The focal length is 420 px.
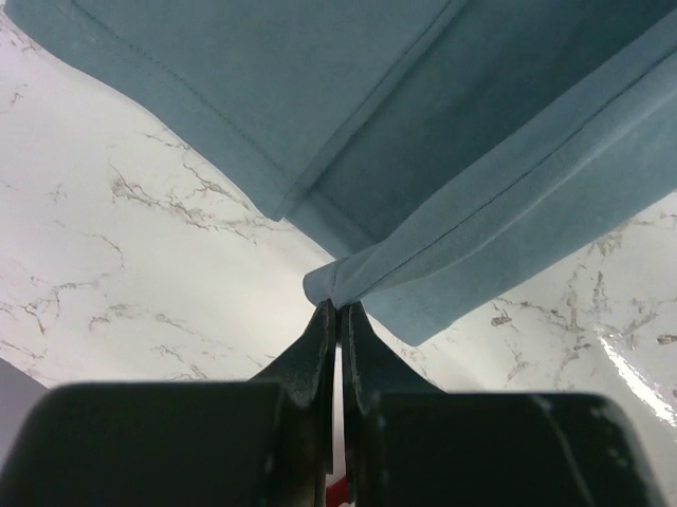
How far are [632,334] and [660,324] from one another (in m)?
0.014

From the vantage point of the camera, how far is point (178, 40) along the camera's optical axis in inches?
6.95

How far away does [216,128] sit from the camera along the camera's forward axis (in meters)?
0.193

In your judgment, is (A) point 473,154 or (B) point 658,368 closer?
(A) point 473,154

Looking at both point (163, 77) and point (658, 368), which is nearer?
point (163, 77)

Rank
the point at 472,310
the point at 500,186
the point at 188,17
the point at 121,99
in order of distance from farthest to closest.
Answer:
1. the point at 472,310
2. the point at 121,99
3. the point at 188,17
4. the point at 500,186

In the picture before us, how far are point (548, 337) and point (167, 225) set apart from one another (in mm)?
215

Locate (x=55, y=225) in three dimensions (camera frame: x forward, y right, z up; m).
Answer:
(0.234, -0.165, 0.017)

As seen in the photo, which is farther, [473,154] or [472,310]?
[472,310]

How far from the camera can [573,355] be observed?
0.228m

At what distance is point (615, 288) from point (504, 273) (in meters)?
0.057

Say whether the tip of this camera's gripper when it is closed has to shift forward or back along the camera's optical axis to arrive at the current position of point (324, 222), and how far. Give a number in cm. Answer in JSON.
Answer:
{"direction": "forward", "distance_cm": 5.9}

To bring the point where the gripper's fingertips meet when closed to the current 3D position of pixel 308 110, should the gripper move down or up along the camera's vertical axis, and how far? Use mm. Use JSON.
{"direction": "up", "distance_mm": 83}

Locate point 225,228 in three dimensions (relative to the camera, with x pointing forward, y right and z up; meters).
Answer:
(0.220, -0.063, 0.014)

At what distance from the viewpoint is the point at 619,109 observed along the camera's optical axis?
0.474 ft

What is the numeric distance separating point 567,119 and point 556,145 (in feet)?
0.035

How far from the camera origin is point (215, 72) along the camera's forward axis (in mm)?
181

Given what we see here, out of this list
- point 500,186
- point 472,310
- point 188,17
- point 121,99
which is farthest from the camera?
point 472,310

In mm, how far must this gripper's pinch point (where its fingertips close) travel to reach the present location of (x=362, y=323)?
32

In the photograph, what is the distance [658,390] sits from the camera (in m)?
0.231

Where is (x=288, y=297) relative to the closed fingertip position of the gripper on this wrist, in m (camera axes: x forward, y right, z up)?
(0.086, -0.030, -0.005)

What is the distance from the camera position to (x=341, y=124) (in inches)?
7.24

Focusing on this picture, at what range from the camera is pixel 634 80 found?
143 mm

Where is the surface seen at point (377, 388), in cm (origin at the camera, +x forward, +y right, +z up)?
(7.5, 0.6, -2.4)

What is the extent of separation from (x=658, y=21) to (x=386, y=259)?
0.434 feet

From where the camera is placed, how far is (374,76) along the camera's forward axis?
0.172m

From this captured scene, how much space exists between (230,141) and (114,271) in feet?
0.380
